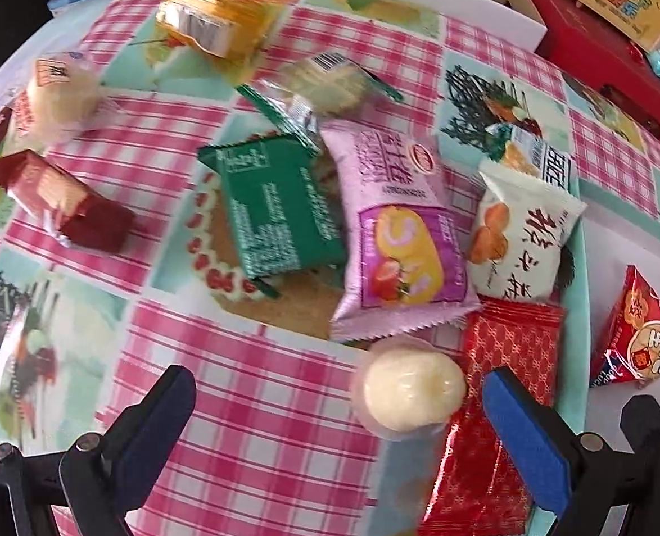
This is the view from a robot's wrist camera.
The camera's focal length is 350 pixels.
From where this photo was taken, how far away is the spot at pixel (x=111, y=353)? 135 millimetres
Quick one: depth of the spot at pixel (x=460, y=385)? 115 millimetres
Tell me the depth offset from the spot at pixel (x=235, y=363) to the spot at pixel (x=428, y=125). 64 millimetres
Can you tell if the spot at pixel (x=495, y=35) is closer to the camera than the spot at pixel (x=550, y=31)? yes
Estimate how far from the lens the spot at pixel (x=576, y=417) is. 129 millimetres
Q: distance between the spot at pixel (x=460, y=385) and the spot at pixel (x=111, y=353)? 151 millimetres
